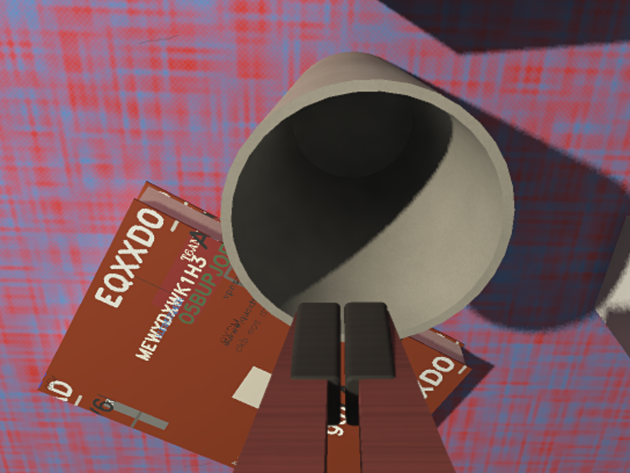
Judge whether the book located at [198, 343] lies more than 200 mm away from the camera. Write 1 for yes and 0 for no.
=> 1
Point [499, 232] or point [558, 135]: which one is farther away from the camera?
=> point [558, 135]
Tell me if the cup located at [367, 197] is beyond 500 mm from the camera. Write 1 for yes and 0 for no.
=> 0
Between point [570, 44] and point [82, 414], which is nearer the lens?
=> point [570, 44]
